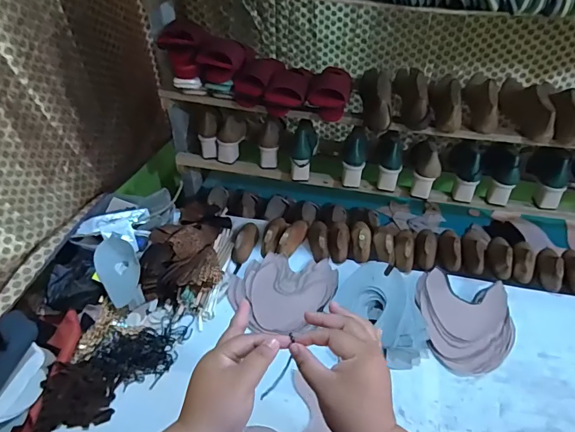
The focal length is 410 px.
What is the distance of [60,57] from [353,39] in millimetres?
763

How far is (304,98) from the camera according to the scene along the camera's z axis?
920mm

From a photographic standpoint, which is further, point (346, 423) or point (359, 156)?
point (359, 156)

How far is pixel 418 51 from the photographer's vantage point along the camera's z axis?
115.4cm

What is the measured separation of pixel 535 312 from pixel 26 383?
1.039 metres

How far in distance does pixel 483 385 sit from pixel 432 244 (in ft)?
1.149

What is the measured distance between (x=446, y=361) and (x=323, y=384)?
1.722 feet

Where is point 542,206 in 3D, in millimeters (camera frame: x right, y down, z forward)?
(631, -24, 1008)

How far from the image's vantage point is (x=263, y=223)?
112.2 cm

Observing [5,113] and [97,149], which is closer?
[5,113]

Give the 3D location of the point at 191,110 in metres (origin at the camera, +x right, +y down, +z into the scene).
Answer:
(-0.275, -0.301, 1.166)

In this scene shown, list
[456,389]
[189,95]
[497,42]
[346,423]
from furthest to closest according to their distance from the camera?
1. [497,42]
2. [189,95]
3. [456,389]
4. [346,423]

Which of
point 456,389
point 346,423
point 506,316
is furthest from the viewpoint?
point 506,316

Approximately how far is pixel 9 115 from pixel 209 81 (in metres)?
0.421

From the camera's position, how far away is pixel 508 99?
960mm

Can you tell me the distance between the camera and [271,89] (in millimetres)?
916

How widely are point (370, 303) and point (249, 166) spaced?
1.691 ft

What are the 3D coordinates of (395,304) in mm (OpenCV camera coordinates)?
(224, 184, 847)

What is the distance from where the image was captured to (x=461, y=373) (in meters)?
0.794

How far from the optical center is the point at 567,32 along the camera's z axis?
104.8 cm

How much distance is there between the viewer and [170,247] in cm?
96.5

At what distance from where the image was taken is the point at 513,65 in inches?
44.32

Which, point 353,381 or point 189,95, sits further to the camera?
point 189,95
